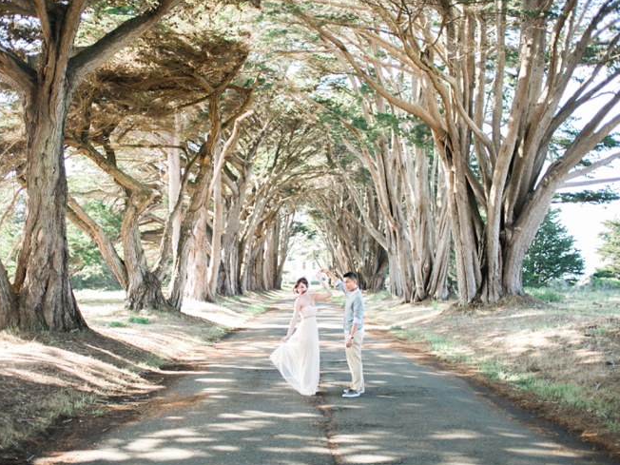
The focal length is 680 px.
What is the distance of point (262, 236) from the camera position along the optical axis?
45.5m

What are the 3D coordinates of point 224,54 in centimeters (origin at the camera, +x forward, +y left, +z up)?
(1463, 183, 382)

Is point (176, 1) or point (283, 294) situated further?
point (283, 294)

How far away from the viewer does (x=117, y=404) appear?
7.64 m

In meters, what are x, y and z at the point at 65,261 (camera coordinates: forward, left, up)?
(10.80, 3.90, -0.47)

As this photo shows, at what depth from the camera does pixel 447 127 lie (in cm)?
1728

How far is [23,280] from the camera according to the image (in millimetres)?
10448

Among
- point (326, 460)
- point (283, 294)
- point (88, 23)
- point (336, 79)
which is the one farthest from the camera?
point (283, 294)

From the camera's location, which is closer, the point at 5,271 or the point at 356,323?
the point at 356,323

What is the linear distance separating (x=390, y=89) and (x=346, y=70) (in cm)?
227

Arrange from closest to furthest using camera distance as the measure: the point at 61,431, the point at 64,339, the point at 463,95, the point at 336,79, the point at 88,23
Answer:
the point at 61,431, the point at 64,339, the point at 88,23, the point at 463,95, the point at 336,79

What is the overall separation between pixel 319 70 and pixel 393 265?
12.6 metres

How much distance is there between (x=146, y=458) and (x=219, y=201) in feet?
71.1

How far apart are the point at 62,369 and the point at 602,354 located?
700 centimetres

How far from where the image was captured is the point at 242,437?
5969mm

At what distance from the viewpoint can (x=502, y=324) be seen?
45.9 ft

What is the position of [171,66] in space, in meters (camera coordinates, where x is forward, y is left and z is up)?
(14.08, 2.87, 3.45)

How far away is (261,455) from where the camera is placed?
538 cm

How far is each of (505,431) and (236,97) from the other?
49.6ft

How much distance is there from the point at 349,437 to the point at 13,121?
11507mm

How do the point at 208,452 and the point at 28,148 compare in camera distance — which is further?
the point at 28,148

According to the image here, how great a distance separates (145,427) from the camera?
638cm

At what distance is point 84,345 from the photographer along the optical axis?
1003 cm
